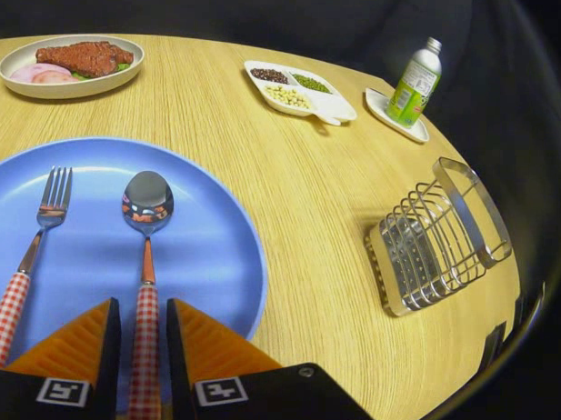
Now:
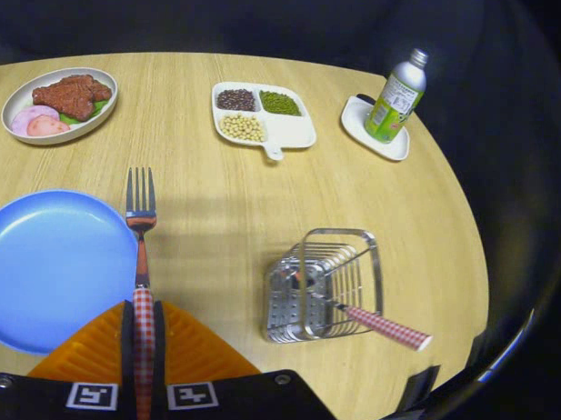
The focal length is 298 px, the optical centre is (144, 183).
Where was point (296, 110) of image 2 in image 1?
[328, 90]
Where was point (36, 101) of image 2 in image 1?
[41, 59]
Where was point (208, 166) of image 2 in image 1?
[264, 130]
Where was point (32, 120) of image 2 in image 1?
[37, 75]
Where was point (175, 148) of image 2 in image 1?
[221, 111]
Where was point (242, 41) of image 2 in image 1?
[250, 36]
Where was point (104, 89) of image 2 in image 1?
[125, 53]
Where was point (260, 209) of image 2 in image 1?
[333, 175]
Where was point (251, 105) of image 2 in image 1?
[285, 81]
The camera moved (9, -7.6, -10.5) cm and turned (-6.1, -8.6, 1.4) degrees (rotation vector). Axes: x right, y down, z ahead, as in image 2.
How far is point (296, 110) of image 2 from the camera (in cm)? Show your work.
Same point in image 1: (328, 90)
Lens distortion: too large to triangulate
Depth by eye ≈ 41.1 cm
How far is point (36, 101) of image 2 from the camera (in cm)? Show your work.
Same point in image 1: (41, 59)
Lens distortion: too large to triangulate
Depth by eye ≈ 47.2 cm
